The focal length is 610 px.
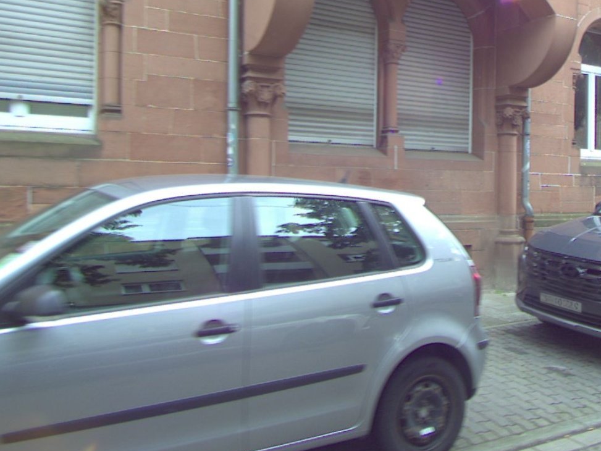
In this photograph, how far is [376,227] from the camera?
3.27 metres

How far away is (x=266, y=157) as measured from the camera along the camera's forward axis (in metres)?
6.48

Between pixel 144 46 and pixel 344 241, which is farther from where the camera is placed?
pixel 144 46

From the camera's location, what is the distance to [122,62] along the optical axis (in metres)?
5.77

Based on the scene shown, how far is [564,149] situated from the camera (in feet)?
28.5

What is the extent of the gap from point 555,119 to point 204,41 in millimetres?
5291

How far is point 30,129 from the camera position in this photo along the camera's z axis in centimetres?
556

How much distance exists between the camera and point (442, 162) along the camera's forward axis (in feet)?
25.1

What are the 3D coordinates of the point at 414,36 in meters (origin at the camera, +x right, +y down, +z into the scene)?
(1.47, -2.34, 7.63)

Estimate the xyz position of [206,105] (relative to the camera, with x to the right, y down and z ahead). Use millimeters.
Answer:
(-949, -1177, 6199)

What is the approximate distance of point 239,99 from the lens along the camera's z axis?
6.36 metres

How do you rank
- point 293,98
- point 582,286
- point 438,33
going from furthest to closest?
point 438,33 → point 293,98 → point 582,286

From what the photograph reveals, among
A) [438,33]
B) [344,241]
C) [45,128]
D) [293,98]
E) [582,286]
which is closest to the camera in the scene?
[344,241]

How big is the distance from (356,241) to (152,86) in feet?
11.0

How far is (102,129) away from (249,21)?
1706 millimetres

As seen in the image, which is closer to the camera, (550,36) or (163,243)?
(163,243)

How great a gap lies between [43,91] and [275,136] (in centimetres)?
228

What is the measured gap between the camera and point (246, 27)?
5989mm

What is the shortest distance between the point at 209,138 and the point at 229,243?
3.65 metres

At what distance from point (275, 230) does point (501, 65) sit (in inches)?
191

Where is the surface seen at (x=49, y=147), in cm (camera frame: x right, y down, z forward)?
(-225, -68, 559)

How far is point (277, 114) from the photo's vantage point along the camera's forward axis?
6548 millimetres

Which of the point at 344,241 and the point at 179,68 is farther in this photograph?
the point at 179,68
